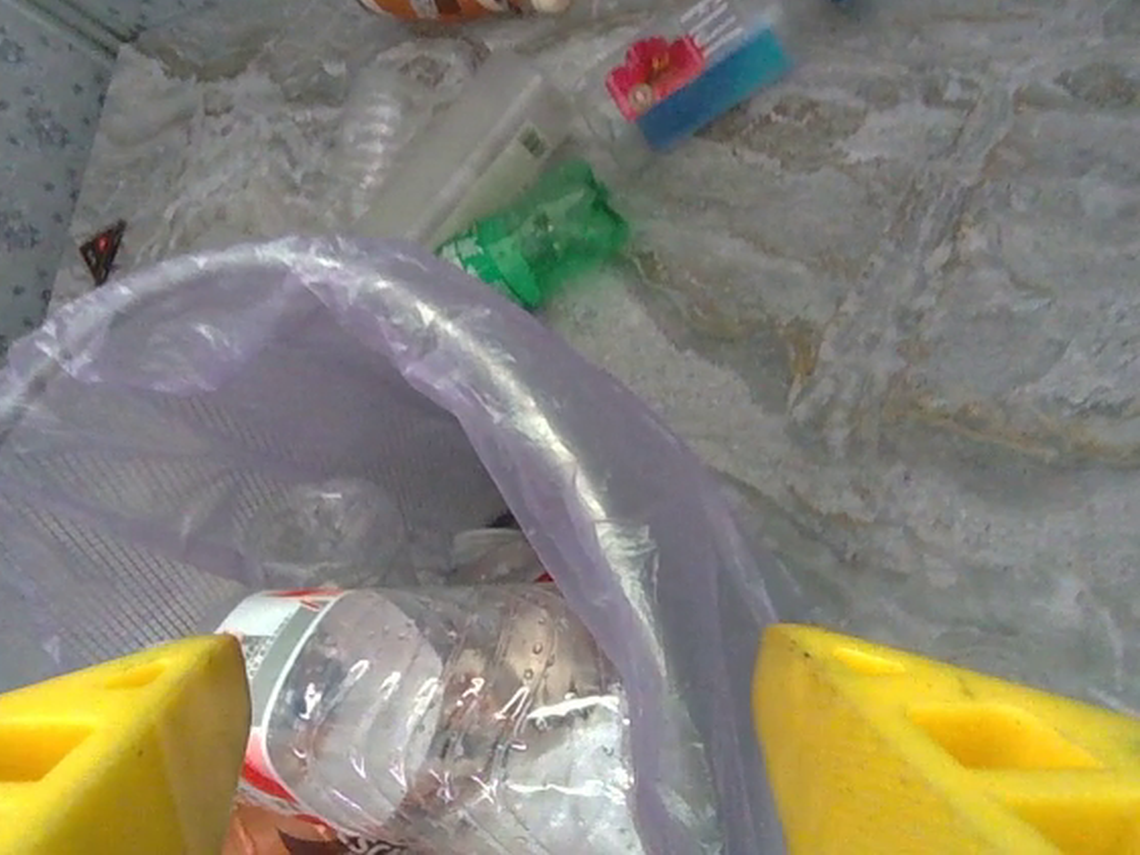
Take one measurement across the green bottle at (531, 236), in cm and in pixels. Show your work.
Actual span ≈ 5.3 cm
Endpoints: (512, 208), (564, 281)
Span in the image = sqrt((564 - 512)^2 + (281 - 208)^2) = 90 px
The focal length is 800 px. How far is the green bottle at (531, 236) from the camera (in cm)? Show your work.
Depth = focal length * actual span / span in the image = 800 * 5.3 / 90 = 47.1 cm
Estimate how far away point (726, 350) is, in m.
0.421
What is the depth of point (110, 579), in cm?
28.6
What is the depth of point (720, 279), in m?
0.433
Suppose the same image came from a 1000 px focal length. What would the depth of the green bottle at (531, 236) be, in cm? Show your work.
Depth = focal length * actual span / span in the image = 1000 * 5.3 / 90 = 58.9 cm
